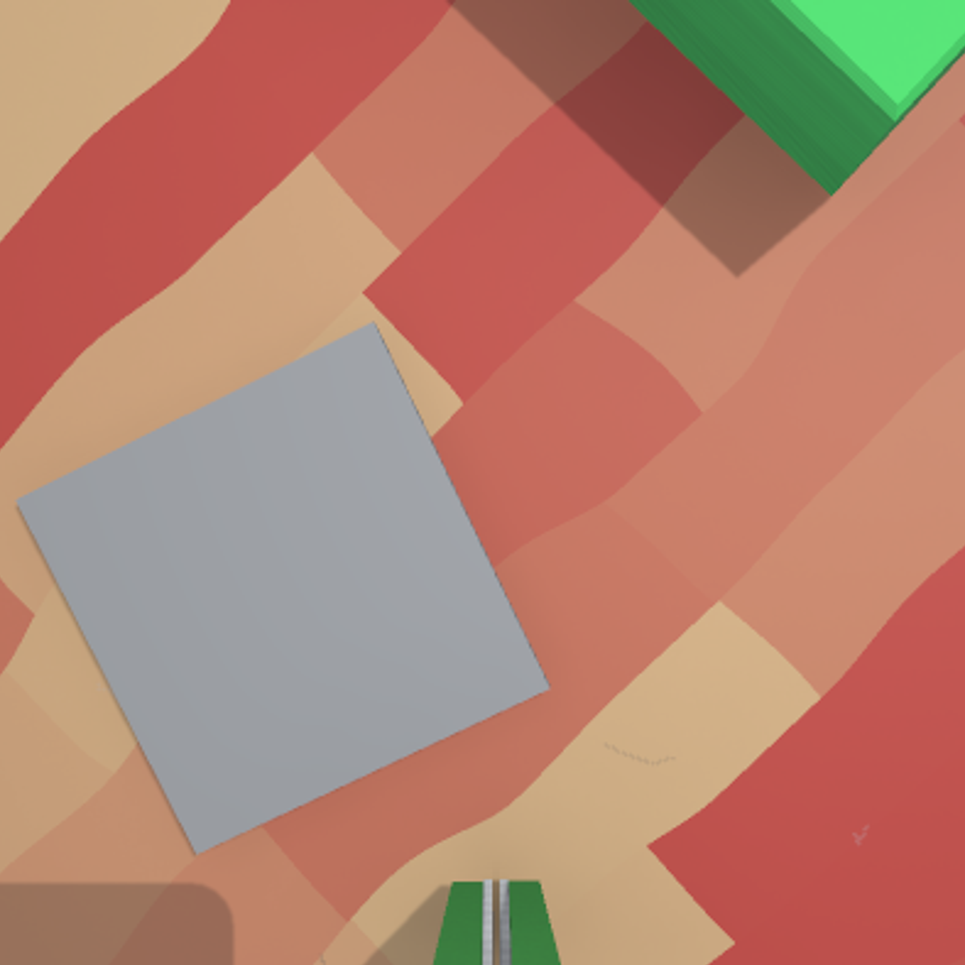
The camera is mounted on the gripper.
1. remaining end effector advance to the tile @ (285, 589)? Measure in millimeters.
7 millimeters.
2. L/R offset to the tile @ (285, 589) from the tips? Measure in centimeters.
Left 2.8 centimeters.
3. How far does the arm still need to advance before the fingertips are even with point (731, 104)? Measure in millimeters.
13 millimeters.
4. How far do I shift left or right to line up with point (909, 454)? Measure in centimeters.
Right 5.6 centimeters.
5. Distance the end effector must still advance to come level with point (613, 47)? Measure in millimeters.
16 millimeters.
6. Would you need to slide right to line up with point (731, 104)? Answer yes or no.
Yes.
